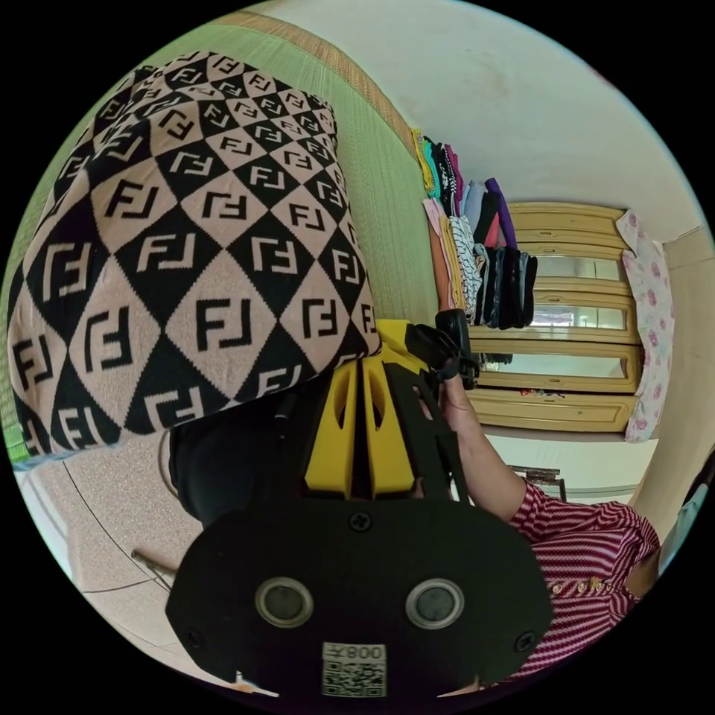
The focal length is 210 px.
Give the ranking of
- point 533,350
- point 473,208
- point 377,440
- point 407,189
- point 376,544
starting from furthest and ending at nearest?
point 533,350 > point 473,208 > point 407,189 > point 377,440 > point 376,544

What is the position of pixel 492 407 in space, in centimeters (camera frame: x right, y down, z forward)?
(112.4, 38.7, 156.5)

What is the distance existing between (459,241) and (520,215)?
1.200 metres

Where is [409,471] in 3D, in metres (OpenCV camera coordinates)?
(0.016, 0.037, 0.065)

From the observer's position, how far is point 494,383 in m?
1.486

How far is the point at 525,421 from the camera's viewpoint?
4.495ft

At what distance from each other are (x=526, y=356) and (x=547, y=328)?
32.2cm

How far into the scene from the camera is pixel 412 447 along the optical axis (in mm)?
72

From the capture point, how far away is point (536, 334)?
1.222 metres

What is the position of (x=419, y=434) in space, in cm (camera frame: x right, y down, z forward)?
(2.2, 2.8, 7.6)

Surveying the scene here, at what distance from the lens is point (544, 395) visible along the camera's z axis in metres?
1.212

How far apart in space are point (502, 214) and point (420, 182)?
2.363ft

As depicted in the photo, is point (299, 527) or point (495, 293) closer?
point (299, 527)

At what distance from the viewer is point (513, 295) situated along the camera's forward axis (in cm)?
85.6

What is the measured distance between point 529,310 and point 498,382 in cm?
77.5

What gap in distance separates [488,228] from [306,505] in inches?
54.74

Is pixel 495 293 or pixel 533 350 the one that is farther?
pixel 533 350

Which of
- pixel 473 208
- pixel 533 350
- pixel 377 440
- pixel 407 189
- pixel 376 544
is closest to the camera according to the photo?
pixel 376 544

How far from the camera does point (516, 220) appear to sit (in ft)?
3.493

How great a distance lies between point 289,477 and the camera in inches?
2.43

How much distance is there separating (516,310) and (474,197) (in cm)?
66.1

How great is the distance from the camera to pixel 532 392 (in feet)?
4.170

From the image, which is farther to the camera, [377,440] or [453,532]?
[377,440]
